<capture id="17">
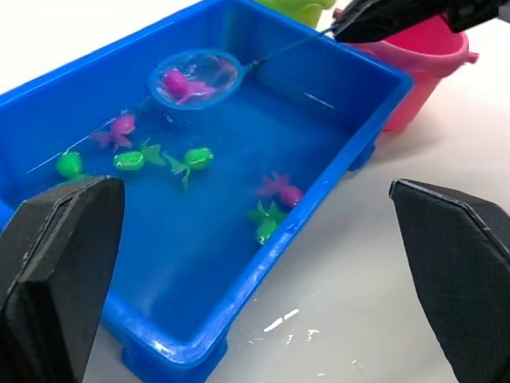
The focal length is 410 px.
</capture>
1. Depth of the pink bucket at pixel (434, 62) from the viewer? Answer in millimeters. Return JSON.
{"value_mm": 342}
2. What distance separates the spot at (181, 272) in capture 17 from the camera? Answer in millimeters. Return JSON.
{"value_mm": 268}
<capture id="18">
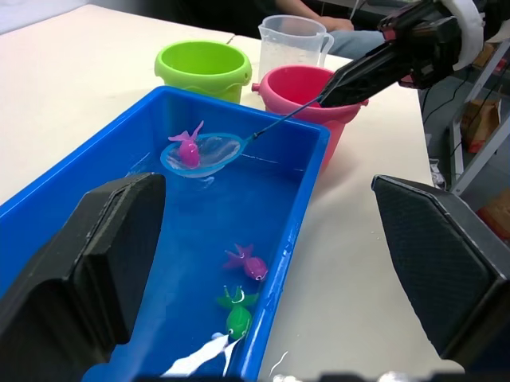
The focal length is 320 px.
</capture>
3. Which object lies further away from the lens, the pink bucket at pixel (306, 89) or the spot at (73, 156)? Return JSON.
{"value": "pink bucket at pixel (306, 89)"}
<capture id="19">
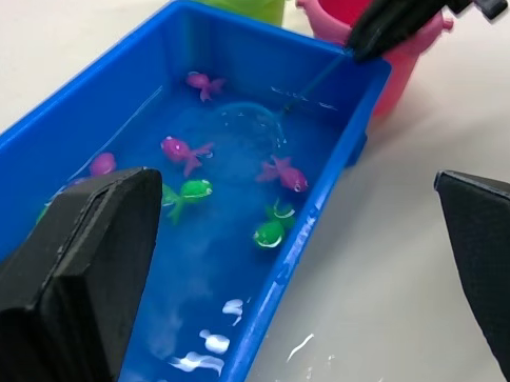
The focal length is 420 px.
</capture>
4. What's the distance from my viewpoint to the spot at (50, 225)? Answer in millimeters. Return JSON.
{"value_mm": 67}
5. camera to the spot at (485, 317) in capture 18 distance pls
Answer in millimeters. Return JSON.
{"value_mm": 60}
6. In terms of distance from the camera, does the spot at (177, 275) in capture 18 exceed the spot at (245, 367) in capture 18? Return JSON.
{"value": true}
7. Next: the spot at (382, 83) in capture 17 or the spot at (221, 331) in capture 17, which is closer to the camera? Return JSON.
{"value": "spot at (221, 331) in capture 17"}
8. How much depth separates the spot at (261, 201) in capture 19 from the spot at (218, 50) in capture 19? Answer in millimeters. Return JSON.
{"value_mm": 64}
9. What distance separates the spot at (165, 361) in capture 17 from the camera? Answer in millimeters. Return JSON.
{"value_mm": 169}
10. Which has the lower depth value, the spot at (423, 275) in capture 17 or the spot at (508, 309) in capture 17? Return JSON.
{"value": "spot at (508, 309) in capture 17"}
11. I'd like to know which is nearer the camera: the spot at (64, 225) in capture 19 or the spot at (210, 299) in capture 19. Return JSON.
{"value": "spot at (64, 225) in capture 19"}
